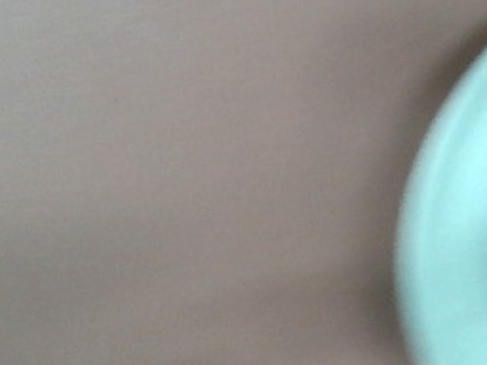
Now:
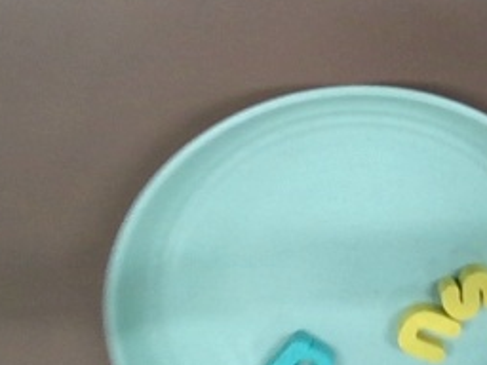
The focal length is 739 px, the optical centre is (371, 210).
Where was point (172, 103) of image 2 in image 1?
[421, 49]
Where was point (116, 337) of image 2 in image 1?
[430, 343]
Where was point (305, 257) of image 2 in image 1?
out of view
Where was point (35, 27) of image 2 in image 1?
[250, 5]
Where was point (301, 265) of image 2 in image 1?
out of view
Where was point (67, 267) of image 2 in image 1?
[338, 284]
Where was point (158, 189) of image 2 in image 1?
[444, 143]
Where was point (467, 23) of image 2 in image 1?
out of view
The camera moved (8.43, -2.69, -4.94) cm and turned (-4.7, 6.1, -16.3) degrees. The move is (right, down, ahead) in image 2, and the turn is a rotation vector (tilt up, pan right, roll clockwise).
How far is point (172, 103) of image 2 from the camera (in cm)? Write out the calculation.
In image 1: (421, 49)
Lens distortion: small
With the camera's turn undone = (421, 49) rotated by (4.7, -6.1, 16.3) degrees = (396, -4)
Parallax in x = 396 − 172 = 224 px
Pixels from centre = 396 − 371 = 25 px
Depth = (focal length × move right − pixels from centre × move ahead) ÷ parallax = (739 × 8.43 − 25 × (-4.94)) ÷ 224 = (6229.77 − (-123.5)) ÷ 224 = 6353.27 ÷ 224 = 28.4 cm
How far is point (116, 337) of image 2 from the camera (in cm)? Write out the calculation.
In image 1: (430, 343)
Lens distortion: small
With the camera's turn undone = (430, 343) rotated by (4.7, -6.1, 16.3) degrees = (321, 282)
Parallax in x = 321 − 116 = 205 px
Pixels from centre = 321 − 371 = -50 px
Depth = (focal length × move right − pixels from centre × move ahead) ÷ parallax = (739 × 8.43 − (-50) × (-4.94)) ÷ 205 = (6229.77 − 247) ÷ 205 = 5982.77 ÷ 205 = 29.2 cm
